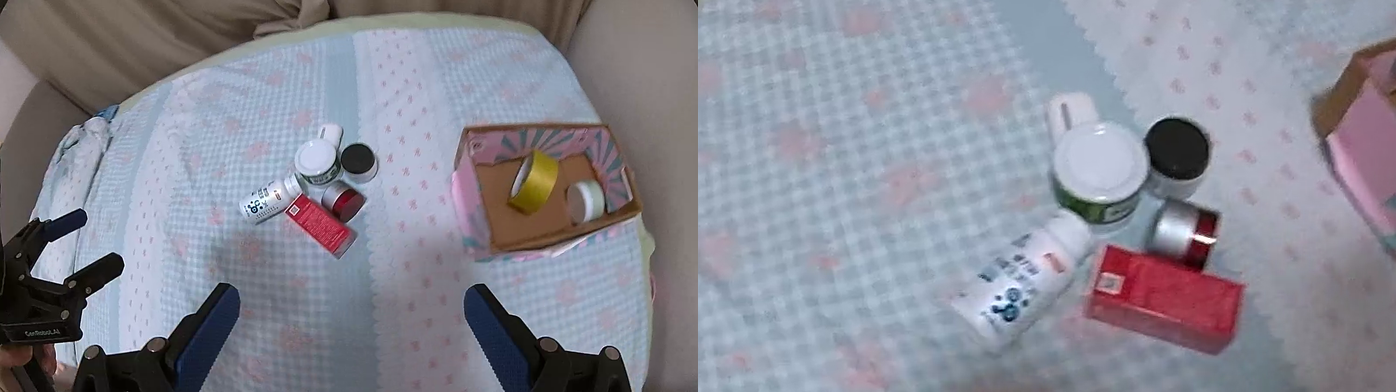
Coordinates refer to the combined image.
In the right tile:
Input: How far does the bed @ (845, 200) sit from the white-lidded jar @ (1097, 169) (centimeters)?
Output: approx 20 centimeters
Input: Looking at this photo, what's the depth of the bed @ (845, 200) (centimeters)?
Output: I'd say 45 centimeters.
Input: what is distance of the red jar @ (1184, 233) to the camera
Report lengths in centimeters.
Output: It's 40 centimeters away.
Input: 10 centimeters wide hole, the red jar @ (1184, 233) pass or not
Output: yes
